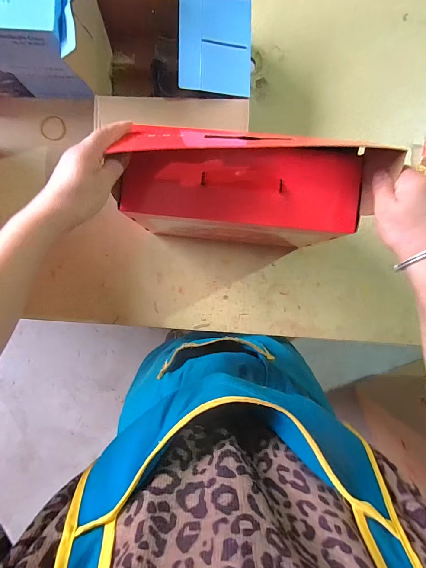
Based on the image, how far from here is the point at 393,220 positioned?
34.5 centimetres

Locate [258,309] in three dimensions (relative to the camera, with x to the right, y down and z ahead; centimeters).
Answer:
(10.3, 5.9, 71.0)

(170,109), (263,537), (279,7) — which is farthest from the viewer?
(279,7)

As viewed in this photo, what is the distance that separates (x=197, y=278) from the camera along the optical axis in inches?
28.00

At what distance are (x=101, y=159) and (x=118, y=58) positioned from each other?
0.482 m

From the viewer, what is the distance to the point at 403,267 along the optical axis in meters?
0.350

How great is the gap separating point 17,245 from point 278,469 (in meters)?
0.303

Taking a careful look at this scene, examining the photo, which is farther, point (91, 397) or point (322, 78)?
point (91, 397)

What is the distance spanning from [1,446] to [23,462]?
0.119 metres

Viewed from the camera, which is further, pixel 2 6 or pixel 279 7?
pixel 279 7

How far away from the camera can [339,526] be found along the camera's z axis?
19.9cm

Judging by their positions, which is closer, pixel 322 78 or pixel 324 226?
pixel 324 226

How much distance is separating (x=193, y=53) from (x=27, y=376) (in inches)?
55.47

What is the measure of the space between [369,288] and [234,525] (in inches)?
24.55

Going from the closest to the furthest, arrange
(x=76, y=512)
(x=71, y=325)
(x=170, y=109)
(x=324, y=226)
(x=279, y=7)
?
(x=76, y=512)
(x=324, y=226)
(x=170, y=109)
(x=279, y=7)
(x=71, y=325)

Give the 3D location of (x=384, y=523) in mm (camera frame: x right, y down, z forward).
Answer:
(114, 159, 211)

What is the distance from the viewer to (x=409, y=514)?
0.235 metres

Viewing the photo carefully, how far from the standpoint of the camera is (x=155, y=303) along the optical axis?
0.706 metres

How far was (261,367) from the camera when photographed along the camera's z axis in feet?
1.624

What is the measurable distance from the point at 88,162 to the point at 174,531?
33.7 cm

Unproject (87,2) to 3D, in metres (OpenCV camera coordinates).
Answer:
(-0.228, -0.508, 0.550)

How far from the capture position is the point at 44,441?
137.7 centimetres

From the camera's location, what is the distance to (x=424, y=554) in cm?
20.0
